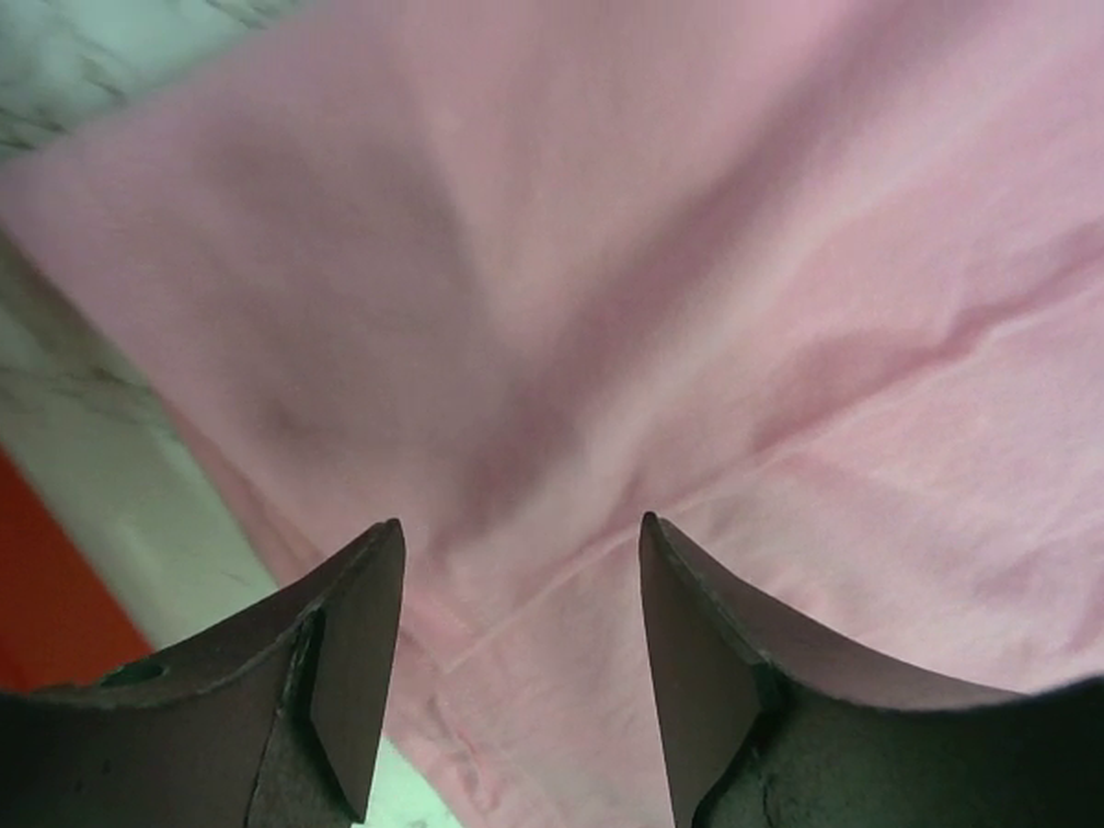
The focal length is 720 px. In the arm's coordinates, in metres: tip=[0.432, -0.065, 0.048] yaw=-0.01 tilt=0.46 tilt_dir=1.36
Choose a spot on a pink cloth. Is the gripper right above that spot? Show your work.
Pink cloth: pixel (512, 276)
Spot straight below the gripper: (505, 457)
Gap right in the picture: about 0.003 m
Gap up in the picture: about 0.046 m
Picture right, in the arm's axes = (cos(yaw), sin(yaw)) = (cos(-0.01), sin(-0.01)) = (1.000, -0.010)
Picture up, in the arm's axes = (-sin(yaw), cos(yaw)) = (0.010, 1.000)
Move = gap right * picture right + gap up * picture up = 0.003 * (1.000, -0.010) + 0.046 * (0.010, 1.000) = (0.003, 0.046) m
Target = tip + move = (0.432, -0.065) + (0.003, 0.046) = (0.435, -0.019) m
Length of the move = sqrt(0.003^2 + 0.046^2) = 0.046 m
Lined up (within 0.02 m)? 0.046 >= 0.02, so no
